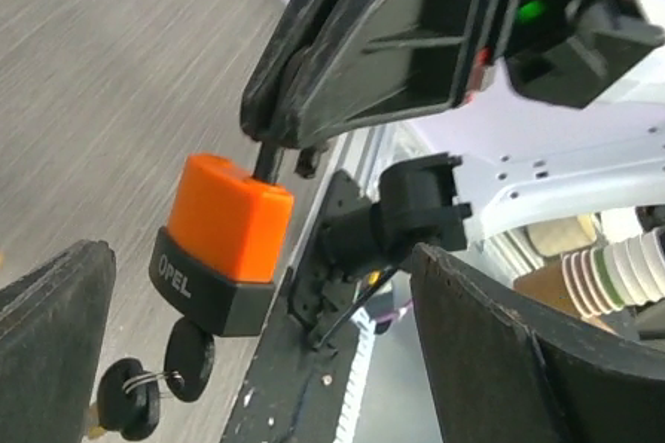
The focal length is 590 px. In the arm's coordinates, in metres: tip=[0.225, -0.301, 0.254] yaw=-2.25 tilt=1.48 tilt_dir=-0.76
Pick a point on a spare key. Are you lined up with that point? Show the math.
Spare key: pixel (130, 403)
Going straight down, the gripper lands at: (238, 265)
Error right in the image ≈ 0.012 m, after correcting for the viewing angle (in raw pixels, the point is left of the landing spot)
Error up in the image ≈ -0.023 m
Image right, in the arm's axes = (cos(yaw), sin(yaw)) = (cos(-2.25), sin(-2.25)) = (-0.628, -0.778)
Image up, in the arm's axes = (-sin(yaw), cos(yaw)) = (0.778, -0.628)
Move = error right × image right + error up × image up = 0.012 × (-0.628, -0.778) + (-0.023) × (0.778, -0.628) = (-0.025, 0.005) m
Goal = tip + move = (0.225, -0.301) + (-0.025, 0.005) = (0.200, -0.296) m
Length of the move = √((-0.025)² + 0.005²) = 0.025 m
Lined up (within 0.02 m)? 0.025 ≥ 0.02, so no
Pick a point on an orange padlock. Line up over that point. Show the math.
Orange padlock: pixel (222, 246)
Going straight down, the gripper lands at: (238, 265)
Error right in the image ≈ -0.004 m
Error up in the image ≈ 0.006 m
Image right, in the arm's axes = (cos(yaw), sin(yaw)) = (cos(-2.25), sin(-2.25)) = (-0.628, -0.778)
Image up, in the arm's axes = (-sin(yaw), cos(yaw)) = (0.778, -0.628)
Move = error right × image right + error up × image up = -0.004 × (-0.628, -0.778) + 0.006 × (0.778, -0.628) = (0.007, -0.001) m
Goal = tip + move = (0.225, -0.301) + (0.007, -0.001) = (0.232, -0.302) m
Length of the move = √(0.007² + (-0.001)²) = 0.007 m
Lined up before moving (within 0.02 m)? 0.007 < 0.02, so yes
